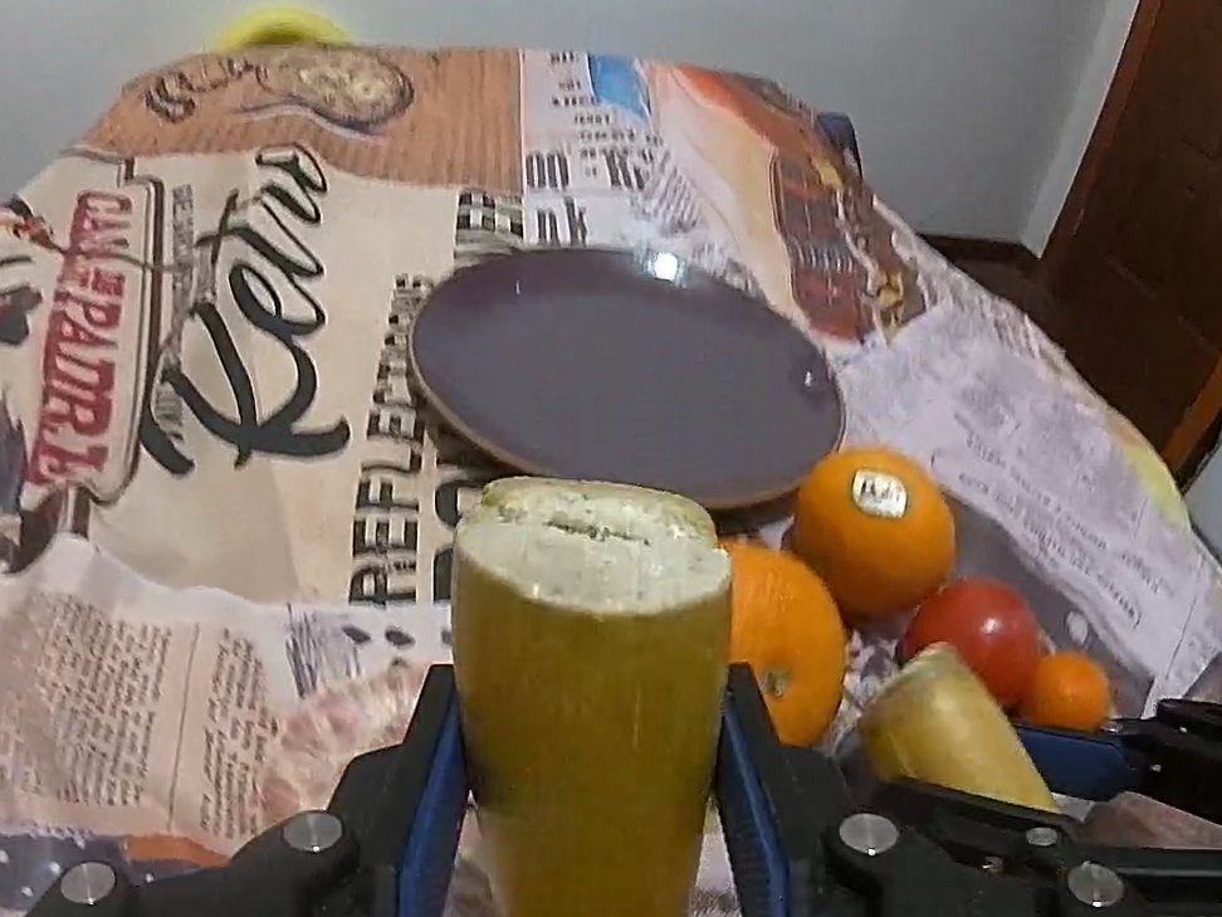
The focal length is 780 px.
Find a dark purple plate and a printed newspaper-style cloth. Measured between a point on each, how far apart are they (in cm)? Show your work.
Dark purple plate: pixel (576, 361), depth ~ 34.8 cm
Printed newspaper-style cloth: pixel (93, 555), depth ~ 21.4 cm
Gap in the image plane ~ 17.4 cm
Depth gap = 34.8 - 21.4 = 13.4 cm
Distance = sqrt(gap in the image plane**2 + depth gap**2) = sqrt(17.4**2 + 13.4**2) = 22.0 cm
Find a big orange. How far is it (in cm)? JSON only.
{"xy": [876, 526], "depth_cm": 24.3}
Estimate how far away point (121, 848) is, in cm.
16.1
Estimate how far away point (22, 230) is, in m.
0.323
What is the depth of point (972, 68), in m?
1.590
